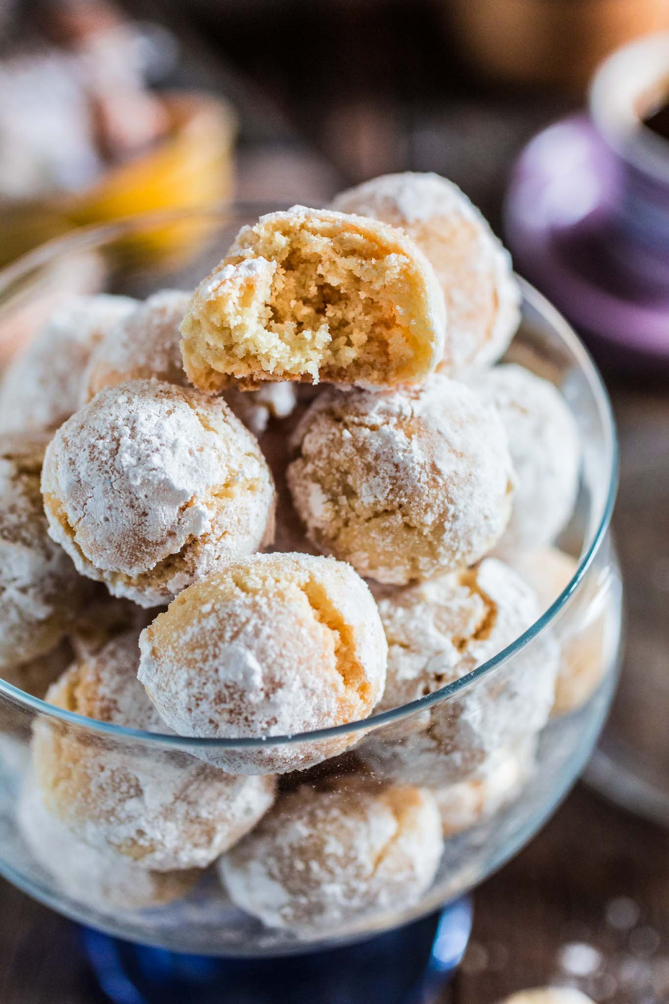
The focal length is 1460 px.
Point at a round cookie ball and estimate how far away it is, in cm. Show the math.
Pixel: (316, 306)
Edges: (184, 318), (442, 296)
Size in pixels = sqrt((442 - 184)^2 + (318 - 296)^2) = 259 px
Real size: about 3.9 cm
Depth = focal length * real size / size in pixels = 1460 * 3.9 / 259 = 22.0 cm
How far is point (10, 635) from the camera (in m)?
0.232
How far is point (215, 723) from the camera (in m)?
0.201
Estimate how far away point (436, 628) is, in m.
0.227
